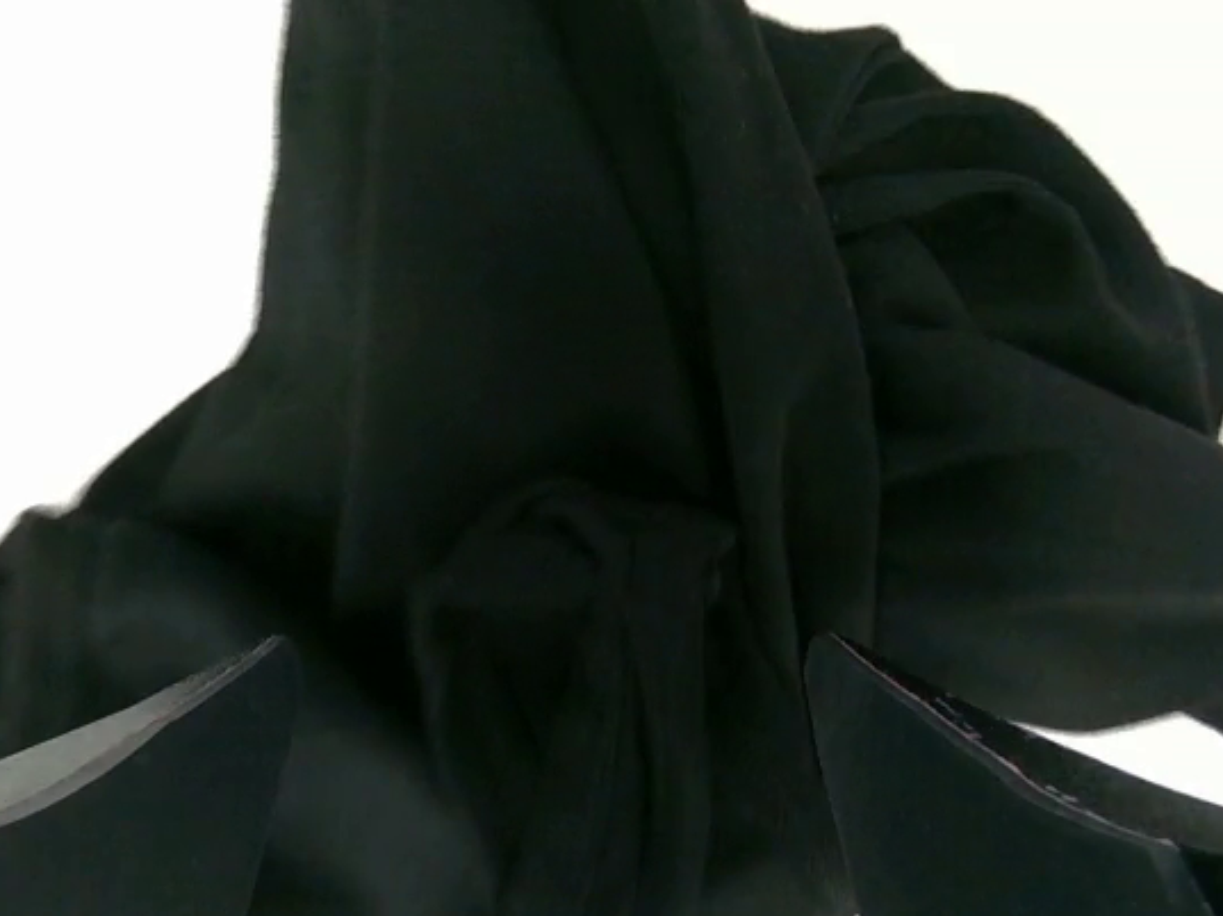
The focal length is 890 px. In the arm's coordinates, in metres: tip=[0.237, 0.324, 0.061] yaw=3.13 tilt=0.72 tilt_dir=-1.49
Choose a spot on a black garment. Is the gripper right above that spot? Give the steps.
Black garment: at (693, 340)
Going straight down, the gripper lands at: (548, 662)
Offset right in the picture ≈ 0.023 m
Offset up in the picture ≈ 0.053 m
Picture right, in the arm's axes = (cos(yaw), sin(yaw)) = (cos(3.13), sin(3.13)) = (-1.000, 0.012)
Picture up, in the arm's axes = (-sin(yaw), cos(yaw)) = (-0.012, -1.000)
Move = offset right × picture right + offset up × picture up = 0.023 × (-1.000, 0.012) + 0.053 × (-0.012, -1.000) = (-0.024, -0.053) m
Goal = tip + move = (0.237, 0.324) + (-0.024, -0.053) = (0.213, 0.271) m
Length of the move = √((-0.024)² + (-0.053)²) = 0.058 m
Lined up (within 0.02 m)? 0.058 ≥ 0.02, so no
